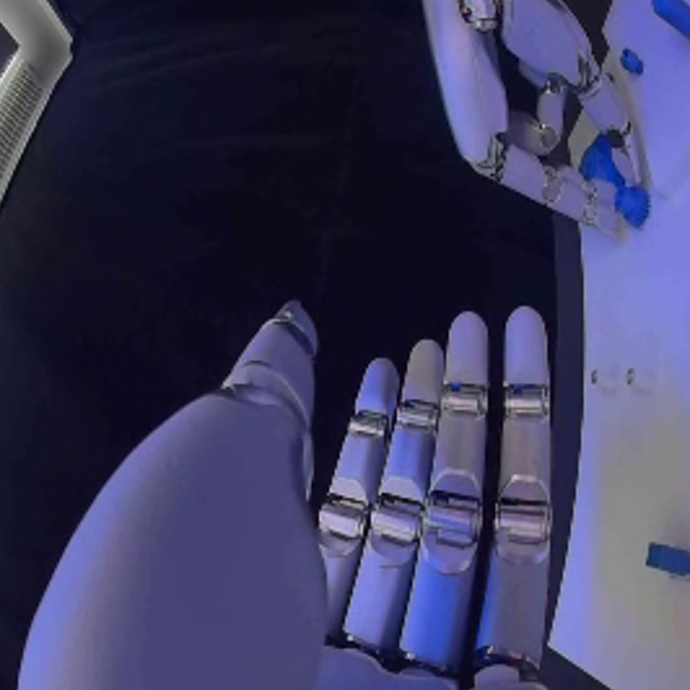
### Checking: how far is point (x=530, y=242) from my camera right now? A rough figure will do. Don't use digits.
six hundred eighty-nine millimetres

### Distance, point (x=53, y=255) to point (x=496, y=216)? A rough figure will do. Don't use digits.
one thousand one hundred thirteen millimetres

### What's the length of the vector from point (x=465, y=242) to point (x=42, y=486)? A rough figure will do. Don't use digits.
one thousand twenty-five millimetres

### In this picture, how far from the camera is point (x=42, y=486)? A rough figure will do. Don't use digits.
five hundred eighty-six millimetres

